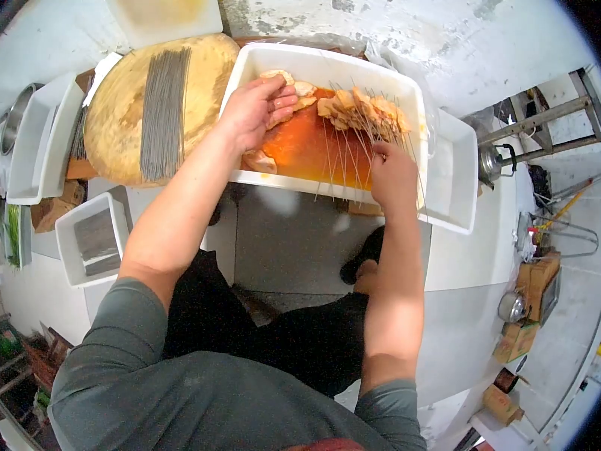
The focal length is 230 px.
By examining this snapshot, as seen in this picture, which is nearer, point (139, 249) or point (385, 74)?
point (139, 249)

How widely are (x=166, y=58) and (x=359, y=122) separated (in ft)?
1.674

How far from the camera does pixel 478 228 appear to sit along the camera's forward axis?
0.789 m

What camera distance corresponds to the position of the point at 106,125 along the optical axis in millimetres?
379

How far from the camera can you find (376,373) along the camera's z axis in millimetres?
267

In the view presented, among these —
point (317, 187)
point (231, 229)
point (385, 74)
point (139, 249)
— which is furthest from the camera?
point (231, 229)

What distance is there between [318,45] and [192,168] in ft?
1.692

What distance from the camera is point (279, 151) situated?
50.3cm

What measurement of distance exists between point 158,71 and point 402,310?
0.712 metres

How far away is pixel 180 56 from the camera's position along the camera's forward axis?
1.335 feet

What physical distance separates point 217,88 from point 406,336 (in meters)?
0.596

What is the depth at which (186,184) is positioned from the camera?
262 mm

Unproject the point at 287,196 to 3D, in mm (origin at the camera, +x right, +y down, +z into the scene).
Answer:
(-46, -100, 798)

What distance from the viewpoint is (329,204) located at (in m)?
0.823

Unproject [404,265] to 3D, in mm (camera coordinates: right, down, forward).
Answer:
(145, 54, 295)

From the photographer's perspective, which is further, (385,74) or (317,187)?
(385,74)

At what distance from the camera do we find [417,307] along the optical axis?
0.286 meters

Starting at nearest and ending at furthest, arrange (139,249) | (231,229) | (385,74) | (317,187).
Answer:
(139,249) → (317,187) → (385,74) → (231,229)

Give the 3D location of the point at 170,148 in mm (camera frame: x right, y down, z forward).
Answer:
(-266, -161, 404)

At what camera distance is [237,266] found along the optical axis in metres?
0.785

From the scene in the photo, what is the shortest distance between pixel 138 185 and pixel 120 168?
72 mm

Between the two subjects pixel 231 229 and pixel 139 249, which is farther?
pixel 231 229

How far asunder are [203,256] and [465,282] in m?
1.030
